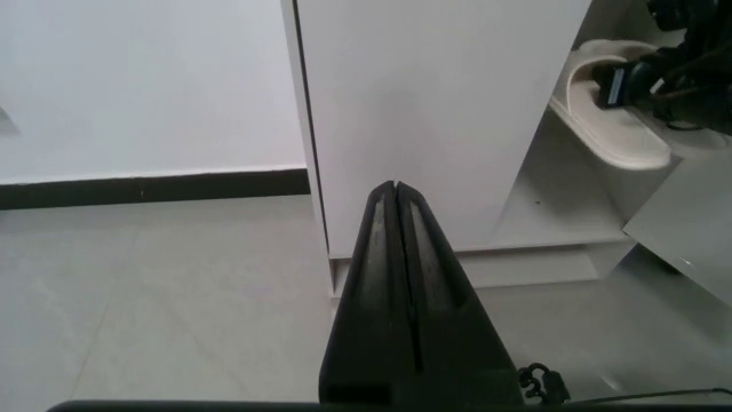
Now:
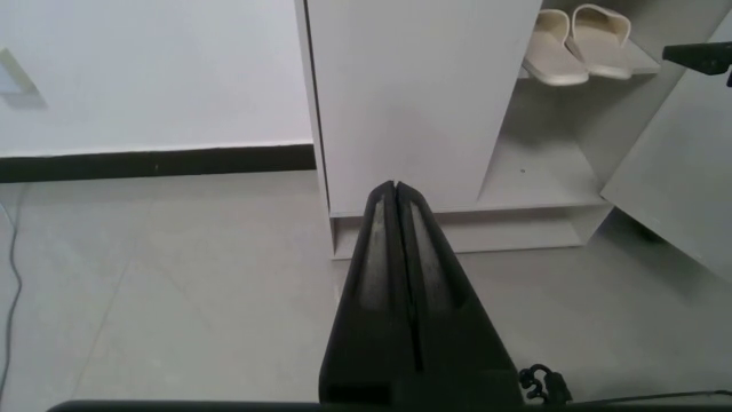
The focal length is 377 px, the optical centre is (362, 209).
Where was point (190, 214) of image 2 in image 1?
[178, 245]
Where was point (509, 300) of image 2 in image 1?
[522, 343]
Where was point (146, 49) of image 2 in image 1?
[126, 72]
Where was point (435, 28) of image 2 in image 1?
[447, 63]
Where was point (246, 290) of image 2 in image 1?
[237, 332]
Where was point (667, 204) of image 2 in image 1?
[703, 248]
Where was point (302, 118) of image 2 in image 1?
[298, 142]
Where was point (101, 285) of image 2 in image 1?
[79, 327]
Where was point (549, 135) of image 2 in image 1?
[566, 162]
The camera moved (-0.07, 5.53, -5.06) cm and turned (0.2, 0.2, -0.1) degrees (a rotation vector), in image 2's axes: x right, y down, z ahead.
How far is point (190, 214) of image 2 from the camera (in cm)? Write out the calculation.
Match in image 1: (178, 245)
Lens distortion: small
Corrected for the turn = (178, 245) rotated by (-0.2, -0.2, 0.1) degrees = (176, 246)
Disparity in y = 246 − 214 = 32 px
Pixels from centre = 246 − 209 = 37 px
Depth = (focal length × move down − pixels from centre × move ahead) ÷ disparity = (377 × 5.53 − 37 × (-5.06)) ÷ 32 = (2084.81 − (-187.22)) ÷ 32 = 2272.03 ÷ 32 = 71.0 cm
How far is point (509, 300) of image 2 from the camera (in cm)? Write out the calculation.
Match in image 1: (522, 343)
Lens distortion: small
Corrected for the turn = (522, 343) rotated by (-0.2, -0.2, 0.1) degrees = (520, 345)
Disparity in y = 345 − 300 = 45 px
Pixels from centre = 345 − 209 = 136 px
Depth = (focal length × move down − pixels from centre × move ahead) ÷ disparity = (377 × 5.53 − 136 × (-5.06)) ÷ 45 = (2084.81 − (-688.16)) ÷ 45 = 2772.97 ÷ 45 = 61.6 cm
